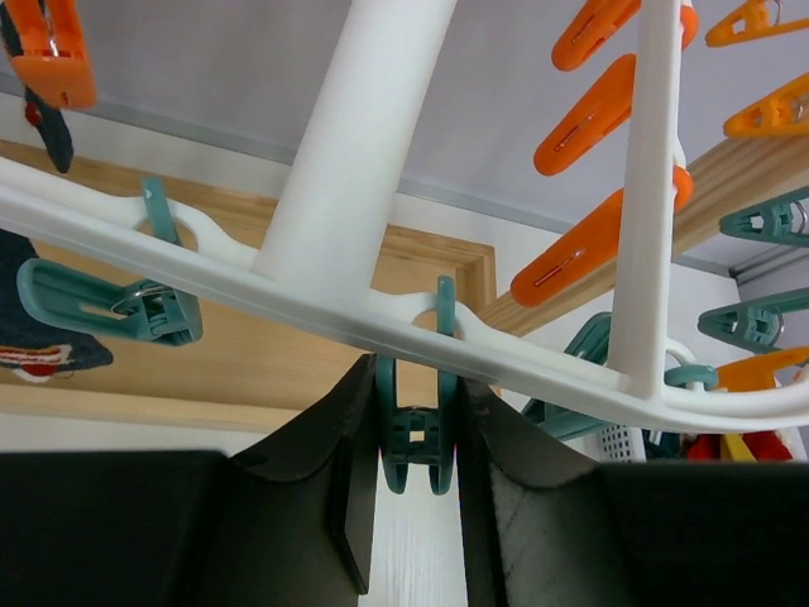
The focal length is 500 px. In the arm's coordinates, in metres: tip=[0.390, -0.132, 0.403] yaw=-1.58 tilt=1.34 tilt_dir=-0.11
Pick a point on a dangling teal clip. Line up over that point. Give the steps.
Dangling teal clip: pixel (774, 214)
Going straight down, the gripper lands at: (267, 483)
Offset right in the image ≈ 0.176 m
Offset up in the image ≈ 0.093 m
Image right, in the arm's axes = (cos(yaw), sin(yaw)) = (cos(-1.58), sin(-1.58)) = (-0.009, -1.000)
Image up, in the arm's axes = (-sin(yaw), cos(yaw)) = (1.000, -0.009)
Move = offset right * image right + offset up * image up = 0.176 * (-0.009, -1.000) + 0.093 * (1.000, -0.009) = (0.091, -0.177) m
Goal = tip + move = (0.390, -0.132) + (0.091, -0.177) = (0.481, -0.309) m
Distance to move = sqrt(0.091^2 + (-0.177)^2) = 0.199 m
Lined up to begin with (within 0.02 m)? 0.199 >= 0.02, so no
